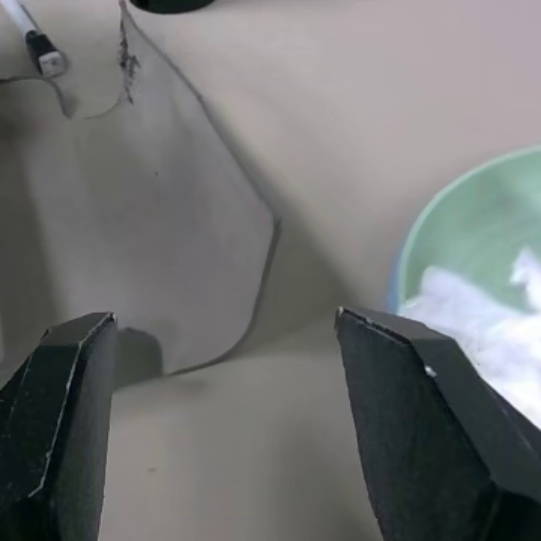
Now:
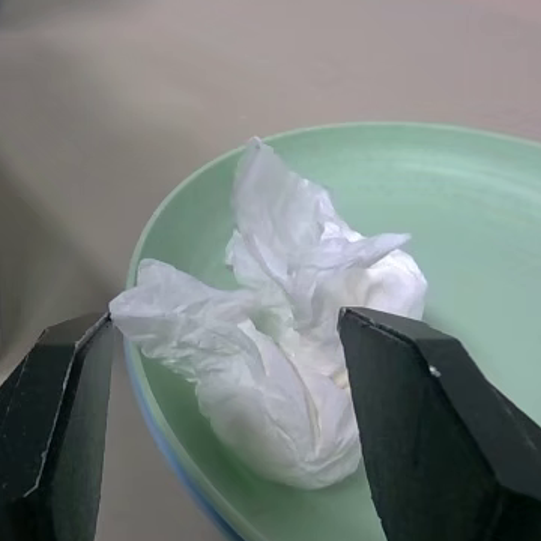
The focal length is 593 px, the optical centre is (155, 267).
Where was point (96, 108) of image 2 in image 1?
[328, 98]
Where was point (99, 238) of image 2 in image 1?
[337, 233]
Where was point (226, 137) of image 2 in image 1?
[470, 139]
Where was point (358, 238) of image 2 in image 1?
out of view
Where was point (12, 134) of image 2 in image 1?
[244, 117]
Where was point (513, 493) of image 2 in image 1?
on the gripper
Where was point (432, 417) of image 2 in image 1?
on the gripper
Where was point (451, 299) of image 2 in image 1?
out of view
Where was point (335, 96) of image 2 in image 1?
out of view
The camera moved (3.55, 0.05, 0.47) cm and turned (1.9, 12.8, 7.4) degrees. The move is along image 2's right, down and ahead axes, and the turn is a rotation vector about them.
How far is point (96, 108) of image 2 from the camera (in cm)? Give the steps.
In image 1: (328, 98)
Lens distortion: small
With the camera's turn undone = (328, 98) rotated by (-1.9, -12.8, -7.4) degrees = (170, 113)
Shift in x = 170 - 96 = 74 px
Pixels from centre = 170 - 155 = 15 px
Depth = (focal length × move right - pixels from centre × move ahead) / shift = (593 × 3.55 - 15 × 0.47) / 74 = (2105.15 - 7.05) / 74 = 2098.1 / 74 = 28.4 cm
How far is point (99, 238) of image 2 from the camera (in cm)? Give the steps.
In image 1: (337, 233)
Lens distortion: small
With the camera's turn undone = (337, 233) rotated by (-1.9, -12.8, -7.4) degrees = (195, 240)
Shift in x = 195 - 99 = 96 px
Pixels from centre = 195 - 155 = 40 px
Depth = (focal length × move right - pixels from centre × move ahead) / shift = (593 × 3.55 - 40 × 0.47) / 96 = (2105.15 - 18.8) / 96 = 2086.35 / 96 = 21.7 cm
